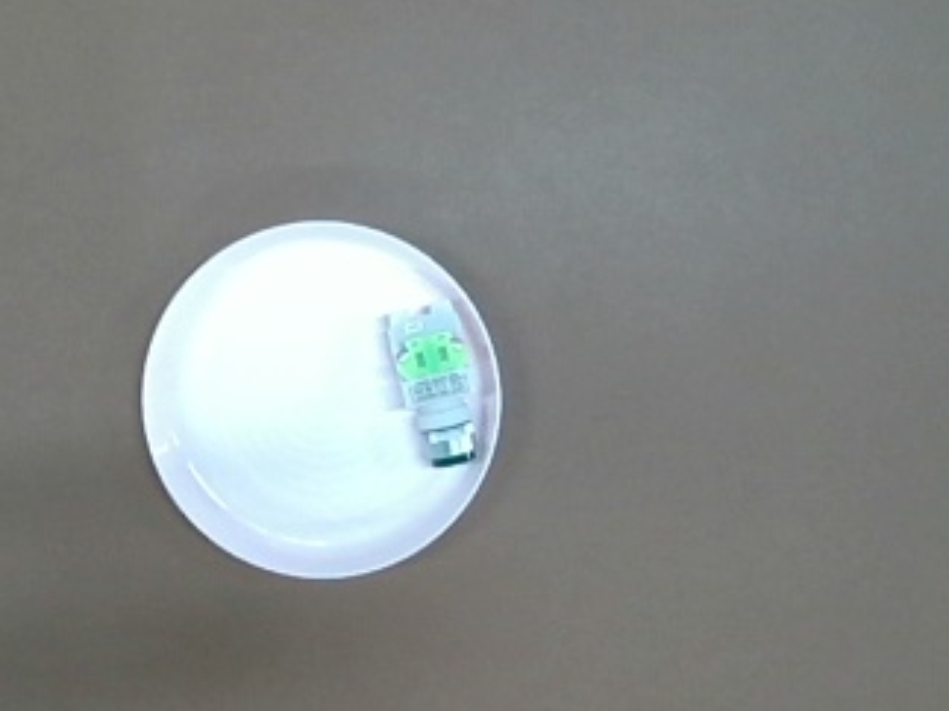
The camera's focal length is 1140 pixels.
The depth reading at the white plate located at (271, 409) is 59.9 cm.
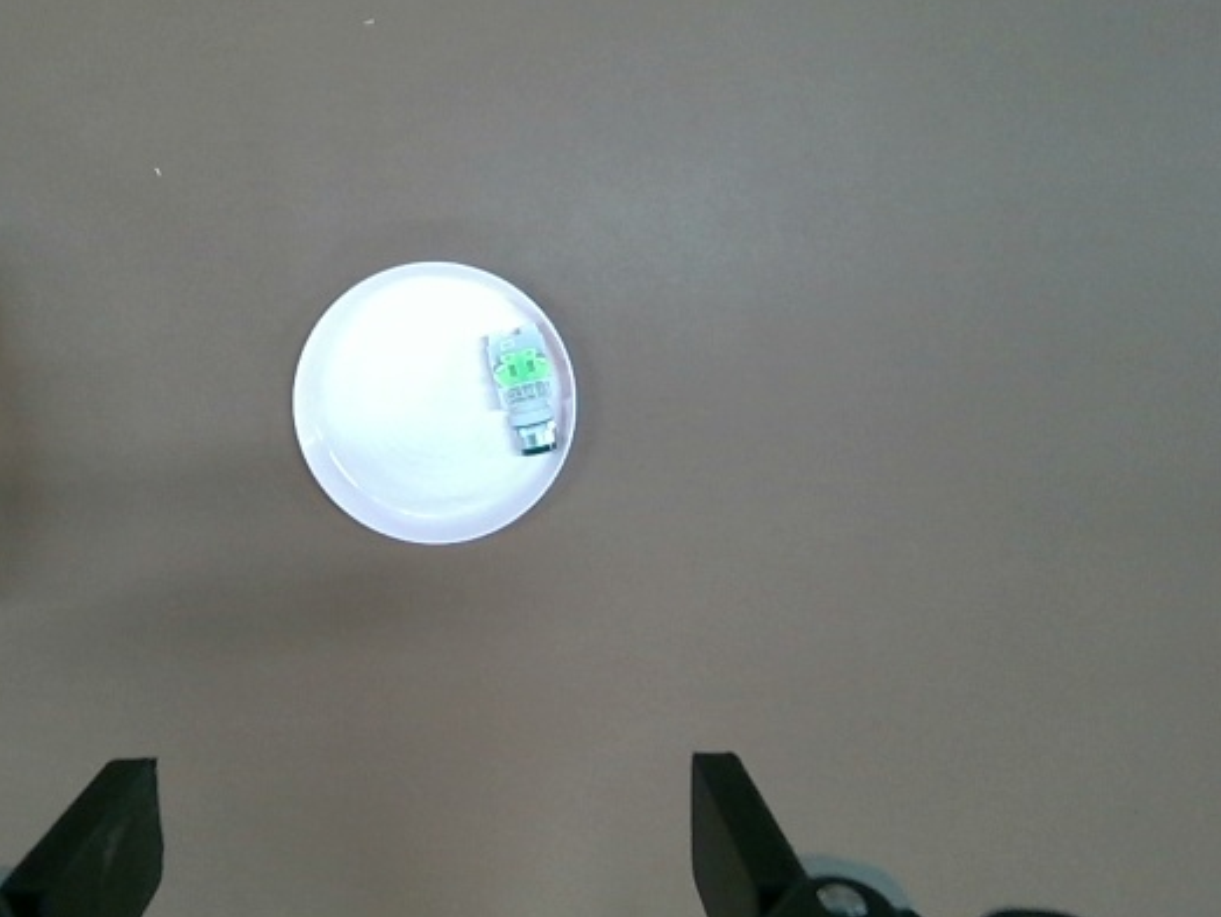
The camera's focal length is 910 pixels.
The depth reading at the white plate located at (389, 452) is 60.8 cm.
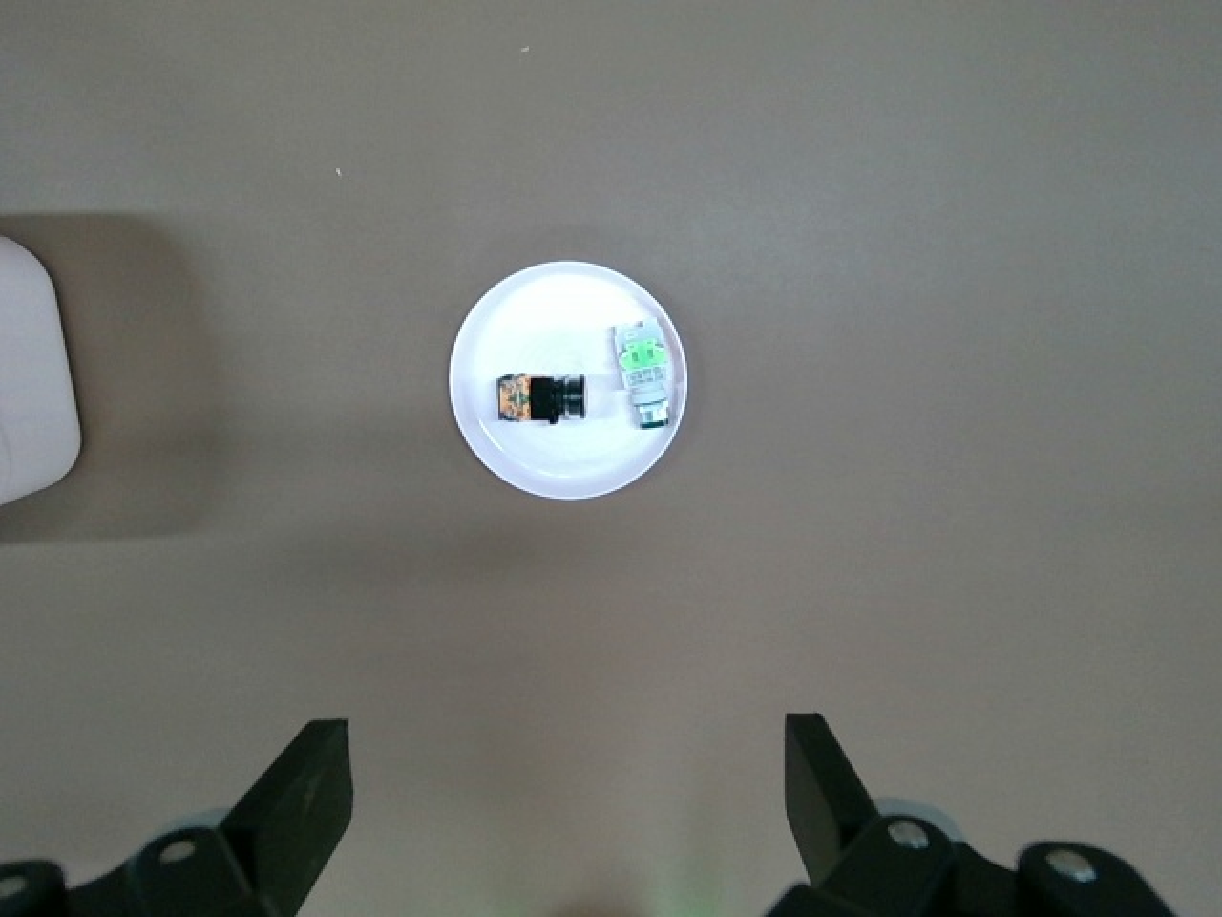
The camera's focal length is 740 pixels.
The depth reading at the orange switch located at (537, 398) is 56.2 cm.
